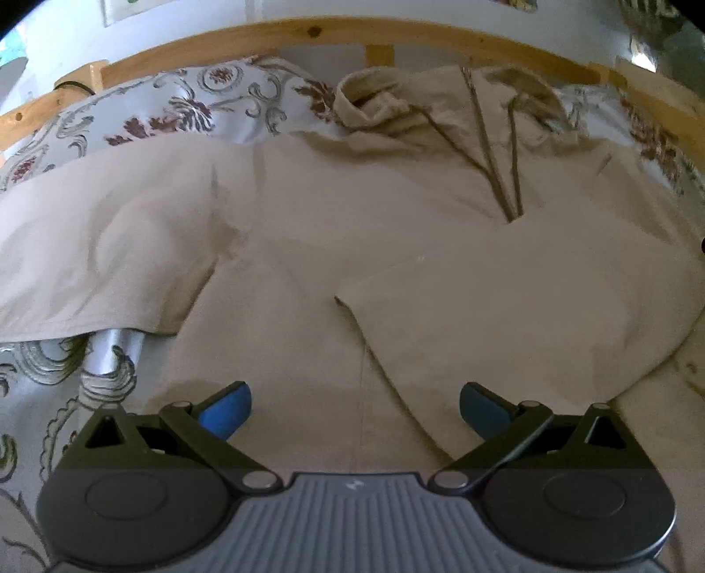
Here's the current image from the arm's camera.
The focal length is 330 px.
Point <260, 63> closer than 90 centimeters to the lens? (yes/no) Yes
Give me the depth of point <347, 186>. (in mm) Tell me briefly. From the viewpoint of this photo, point <347, 186> is 287 millimeters away.
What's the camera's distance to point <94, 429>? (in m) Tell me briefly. The camera sees point <94, 429> at a depth of 0.064 meters.
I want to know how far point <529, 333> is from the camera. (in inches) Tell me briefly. The depth of point <529, 333> is 7.8 inches.
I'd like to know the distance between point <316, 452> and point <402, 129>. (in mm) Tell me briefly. Going straight from point <316, 452> to point <402, 129> covers 321 millimeters.
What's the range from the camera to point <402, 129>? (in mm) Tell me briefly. Point <402, 129> lies at roughly 317 millimeters from the camera.
